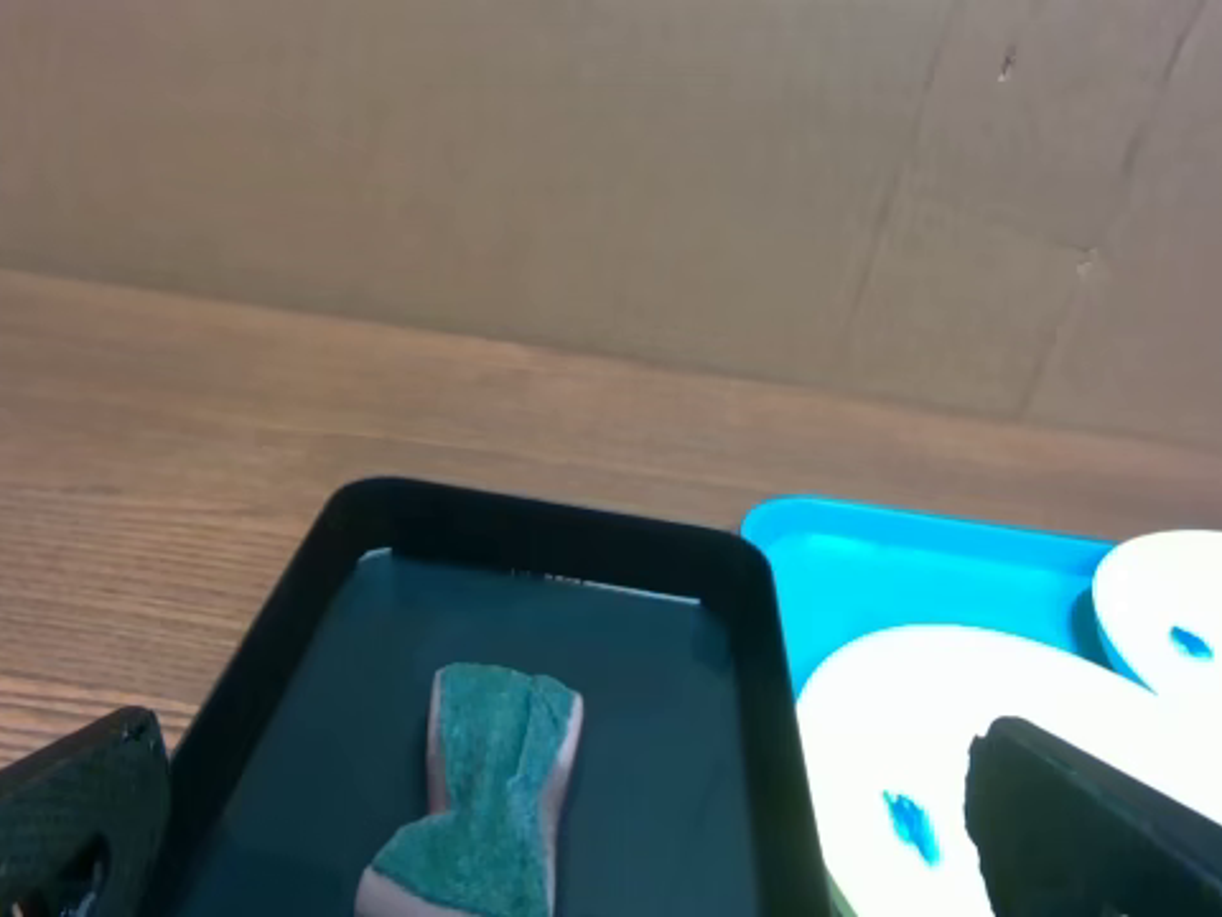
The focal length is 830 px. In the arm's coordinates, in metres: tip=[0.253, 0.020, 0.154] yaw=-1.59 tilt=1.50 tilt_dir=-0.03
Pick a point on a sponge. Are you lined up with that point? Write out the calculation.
Sponge: pixel (469, 862)
Where the gripper would land if it went straight down: below the image
Gap right in the image ≈ -0.007 m
Gap up in the image ≈ 0.077 m
Image right, in the arm's axes = (cos(yaw), sin(yaw)) = (cos(-1.59), sin(-1.59)) = (-0.019, -1.000)
Image up, in the arm's axes = (-sin(yaw), cos(yaw)) = (1.000, -0.019)
Move = gap right * image right + gap up * image up = -0.007 * (-0.019, -1.000) + 0.077 * (1.000, -0.019) = (0.077, 0.006) m
Target = tip + move = (0.253, 0.020) + (0.077, 0.006) = (0.330, 0.026) m
Distance to move = sqrt(0.077^2 + 0.006^2) = 0.077 m
Lined up (within 0.02 m)? 0.077 >= 0.02, so no
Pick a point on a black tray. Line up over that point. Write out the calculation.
Black tray: pixel (441, 574)
Where the gripper would land if it went straight down: below the image
Gap right in the image ≈ -0.034 m
Gap up in the image ≈ 0.228 m
Image right, in the arm's axes = (cos(yaw), sin(yaw)) = (cos(-1.59), sin(-1.59)) = (-0.019, -1.000)
Image up, in the arm's axes = (-sin(yaw), cos(yaw)) = (1.000, -0.019)
Move = gap right * image right + gap up * image up = -0.034 * (-0.019, -1.000) + 0.228 * (1.000, -0.019) = (0.229, 0.030) m
Target = tip + move = (0.253, 0.020) + (0.229, 0.030) = (0.482, 0.050) m
Distance to move = sqrt(0.229^2 + 0.030^2) = 0.231 m
Lined up before moving (within 0.02 m)? 0.231 >= 0.02, so no
